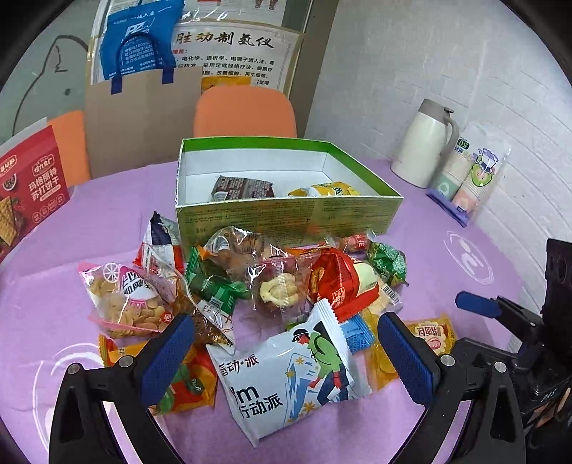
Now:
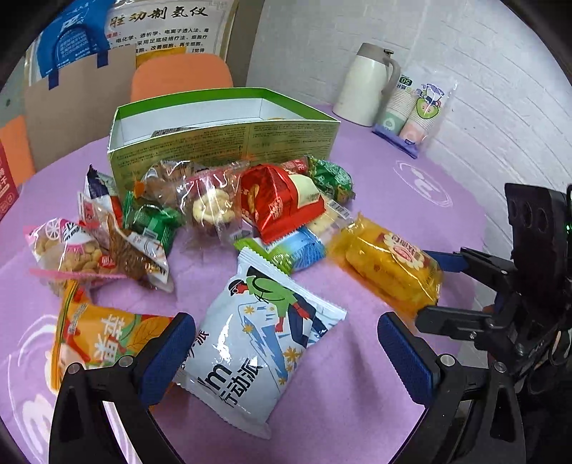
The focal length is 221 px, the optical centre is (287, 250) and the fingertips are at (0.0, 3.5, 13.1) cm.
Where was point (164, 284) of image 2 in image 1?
[230, 354]
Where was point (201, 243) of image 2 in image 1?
[262, 318]
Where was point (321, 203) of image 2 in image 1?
[376, 290]
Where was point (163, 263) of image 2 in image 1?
[231, 337]
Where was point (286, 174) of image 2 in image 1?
[351, 262]
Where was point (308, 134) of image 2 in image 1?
[372, 209]
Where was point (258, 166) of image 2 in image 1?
[326, 251]
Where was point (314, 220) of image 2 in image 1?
[368, 306]
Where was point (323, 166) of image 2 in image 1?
[383, 251]
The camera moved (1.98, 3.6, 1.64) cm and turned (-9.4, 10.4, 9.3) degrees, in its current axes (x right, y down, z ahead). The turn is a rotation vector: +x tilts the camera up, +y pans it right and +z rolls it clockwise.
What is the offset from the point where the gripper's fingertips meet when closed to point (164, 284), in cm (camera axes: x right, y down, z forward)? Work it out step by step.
Match in image 1: (230, 354)
Lens distortion: too large to triangulate
Estimated depth ≈ 12.5 cm
Right of the camera ≈ -7.8 cm
Down from the camera ≈ 2.2 cm
From the fingertips = (right, down, depth) - fingertips = (-7.8, 2.2, 12.5) - (0.0, 3.5, 13.1) = (-7.8, -1.3, -0.6) cm
Between the fingers? no
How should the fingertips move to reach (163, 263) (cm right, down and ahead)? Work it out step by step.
Match in image 1: (231, 337)
Lens distortion: too large to triangulate
Estimated depth ≈ 11.7 cm
Right of the camera ≈ -7.4 cm
Down from the camera ≈ 0.8 cm
From the fingertips = (right, down, depth) - fingertips = (-7.4, 0.8, 11.7) - (0.0, 3.5, 13.1) = (-7.4, -2.7, -1.4) cm
Between the fingers? no
